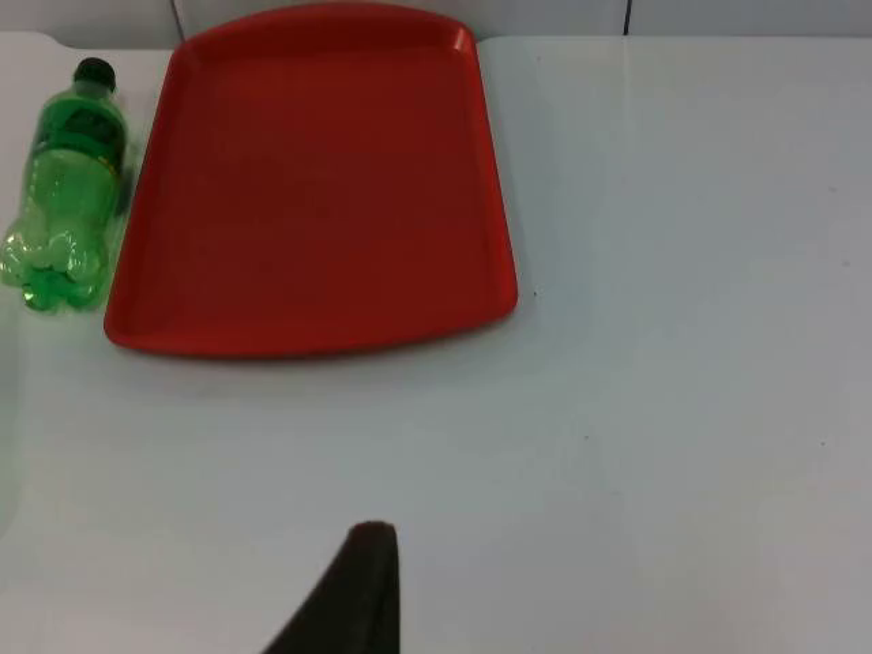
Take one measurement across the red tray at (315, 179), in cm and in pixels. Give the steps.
Actual span ≈ 25.5 cm
Edge pixels: (136, 192), (496, 166)
Span in the image = √((496 - 136)² + (192 - 166)²) = 361 px
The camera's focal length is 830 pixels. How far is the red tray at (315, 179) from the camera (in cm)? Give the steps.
Depth = focal length × actual span / span in the image = 830 × 25.5 / 361 = 58.6 cm
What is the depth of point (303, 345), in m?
0.48
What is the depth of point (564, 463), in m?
0.45
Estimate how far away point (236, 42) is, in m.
0.71
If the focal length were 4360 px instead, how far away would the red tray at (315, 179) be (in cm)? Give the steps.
Depth = focal length × actual span / span in the image = 4360 × 25.5 / 361 = 308.0 cm
